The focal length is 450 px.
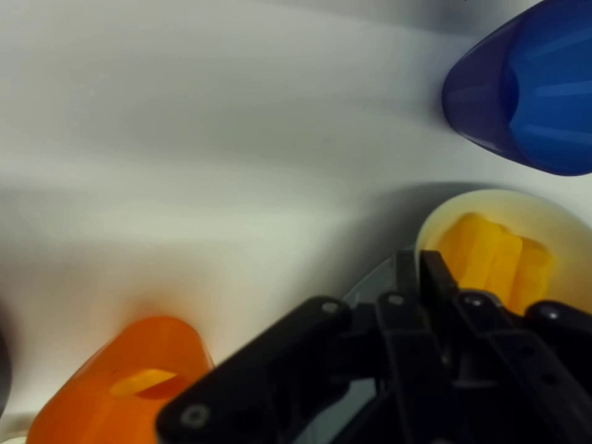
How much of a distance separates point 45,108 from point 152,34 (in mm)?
63

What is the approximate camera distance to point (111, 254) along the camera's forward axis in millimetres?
251

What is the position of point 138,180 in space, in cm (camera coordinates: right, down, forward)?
(-8.3, -2.2, 24.5)

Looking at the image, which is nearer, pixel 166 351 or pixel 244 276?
pixel 166 351

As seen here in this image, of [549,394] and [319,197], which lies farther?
[319,197]

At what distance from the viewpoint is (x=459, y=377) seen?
12.2cm

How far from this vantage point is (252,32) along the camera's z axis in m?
0.238

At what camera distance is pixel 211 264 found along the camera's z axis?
26.0cm

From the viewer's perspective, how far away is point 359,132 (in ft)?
0.844

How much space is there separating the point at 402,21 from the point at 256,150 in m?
0.108

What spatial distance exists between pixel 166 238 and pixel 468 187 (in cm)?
18.2

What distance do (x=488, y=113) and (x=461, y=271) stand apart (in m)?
0.071

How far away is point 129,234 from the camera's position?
0.820 feet

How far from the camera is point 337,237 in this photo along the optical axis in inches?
10.57

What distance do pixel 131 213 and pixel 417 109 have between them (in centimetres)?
17.0

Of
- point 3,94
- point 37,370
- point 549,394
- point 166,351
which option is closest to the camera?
point 549,394

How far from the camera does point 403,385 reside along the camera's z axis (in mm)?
85

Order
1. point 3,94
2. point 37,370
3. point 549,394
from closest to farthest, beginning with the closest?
point 549,394
point 3,94
point 37,370

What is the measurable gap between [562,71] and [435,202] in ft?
0.318

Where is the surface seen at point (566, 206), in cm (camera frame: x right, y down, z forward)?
(17.9, -1.0, 28.9)

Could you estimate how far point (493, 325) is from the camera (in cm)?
11.0

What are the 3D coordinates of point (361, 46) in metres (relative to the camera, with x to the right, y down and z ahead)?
(0.036, -0.097, 0.247)
